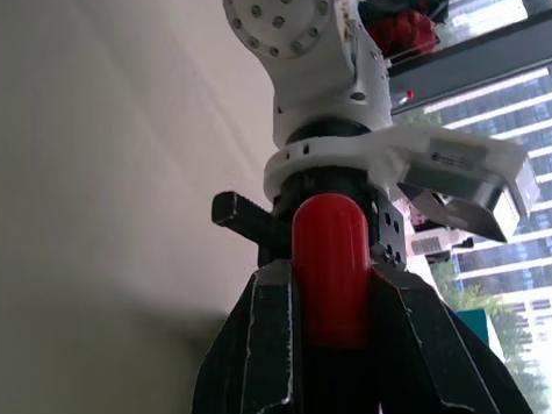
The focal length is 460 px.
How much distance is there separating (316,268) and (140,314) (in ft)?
0.482

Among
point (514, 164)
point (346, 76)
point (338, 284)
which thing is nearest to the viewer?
point (338, 284)

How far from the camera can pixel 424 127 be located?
0.613 feet

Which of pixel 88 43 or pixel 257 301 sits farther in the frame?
pixel 88 43

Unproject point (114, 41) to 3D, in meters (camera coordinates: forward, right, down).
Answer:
(0.260, -0.089, -0.091)

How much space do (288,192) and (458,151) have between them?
0.074 m

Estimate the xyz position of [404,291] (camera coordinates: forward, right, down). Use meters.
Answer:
(0.075, 0.021, 0.014)

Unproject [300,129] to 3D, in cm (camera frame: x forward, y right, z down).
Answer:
(23.2, 1.2, -3.8)

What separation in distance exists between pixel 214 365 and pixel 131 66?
237 mm

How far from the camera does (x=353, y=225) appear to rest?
0.093 m

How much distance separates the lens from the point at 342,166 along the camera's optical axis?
0.651 ft

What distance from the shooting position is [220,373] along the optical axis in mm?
62

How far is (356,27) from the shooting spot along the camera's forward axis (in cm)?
22.7

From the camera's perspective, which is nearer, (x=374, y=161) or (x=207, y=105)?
(x=374, y=161)

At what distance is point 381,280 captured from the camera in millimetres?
84

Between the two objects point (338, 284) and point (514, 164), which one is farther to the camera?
point (514, 164)

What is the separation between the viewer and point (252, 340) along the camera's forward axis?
2.59 inches

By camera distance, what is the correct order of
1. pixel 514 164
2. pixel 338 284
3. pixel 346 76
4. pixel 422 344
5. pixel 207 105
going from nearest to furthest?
1. pixel 422 344
2. pixel 338 284
3. pixel 514 164
4. pixel 346 76
5. pixel 207 105

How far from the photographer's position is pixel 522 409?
57 millimetres

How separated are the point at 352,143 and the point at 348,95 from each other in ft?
0.121

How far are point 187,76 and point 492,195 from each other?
0.222 meters

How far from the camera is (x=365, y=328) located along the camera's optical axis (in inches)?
3.28

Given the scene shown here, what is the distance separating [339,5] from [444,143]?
8.1 cm
